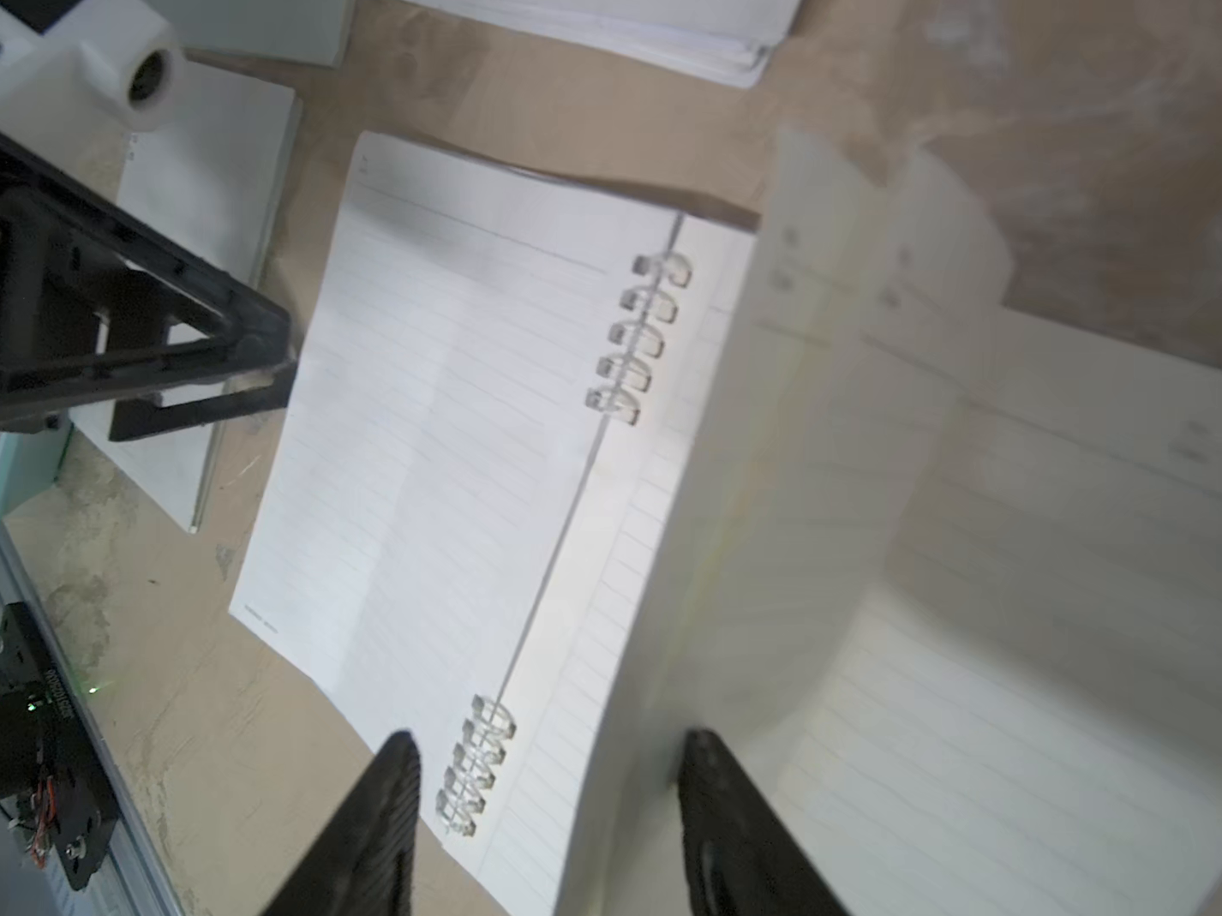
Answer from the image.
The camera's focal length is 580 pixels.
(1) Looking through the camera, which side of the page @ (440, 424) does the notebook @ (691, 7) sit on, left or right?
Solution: right
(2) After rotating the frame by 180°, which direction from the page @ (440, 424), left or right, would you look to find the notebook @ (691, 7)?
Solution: left
